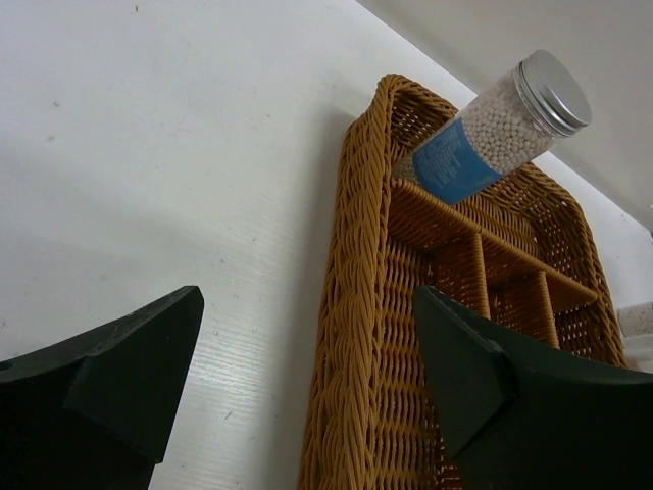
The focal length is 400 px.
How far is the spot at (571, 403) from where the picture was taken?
0.056 m, roughly.
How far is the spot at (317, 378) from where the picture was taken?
0.246 m, roughly.
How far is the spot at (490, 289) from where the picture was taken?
0.379 m, roughly.
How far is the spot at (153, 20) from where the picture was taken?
0.297 m, roughly.
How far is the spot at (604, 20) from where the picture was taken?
0.486 m, roughly.
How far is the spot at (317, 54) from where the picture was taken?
0.392 m, roughly.
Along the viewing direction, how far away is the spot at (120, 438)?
Around 0.090 m.
